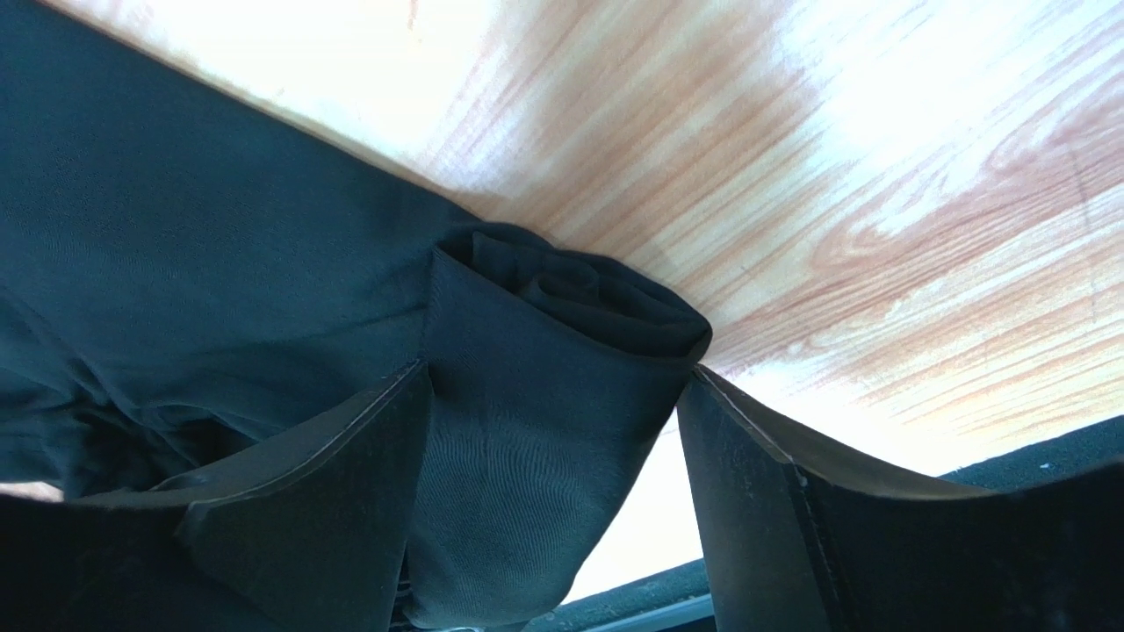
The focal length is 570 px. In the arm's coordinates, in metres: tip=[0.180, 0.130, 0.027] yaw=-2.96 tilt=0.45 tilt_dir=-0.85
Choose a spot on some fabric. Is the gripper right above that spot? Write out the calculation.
Fabric: pixel (235, 273)
Where the gripper would land: (552, 379)
Error right in the image ≈ -0.099 m
Error up in the image ≈ 0.019 m
Image right, in the arm's axes = (cos(yaw), sin(yaw)) = (cos(-2.96), sin(-2.96)) = (-0.984, -0.181)
Image up, in the arm's axes = (-sin(yaw), cos(yaw)) = (0.181, -0.984)
Move = error right × image right + error up × image up = -0.099 × (-0.984, -0.181) + 0.019 × (0.181, -0.984) = (0.101, -0.001) m
Target = tip + move = (0.180, 0.130) + (0.101, -0.001) = (0.281, 0.129) m
Distance to move = √(0.101² + (-0.001)²) = 0.101 m
Lined up (within 0.02 m)? 0.101 ≥ 0.02, so no
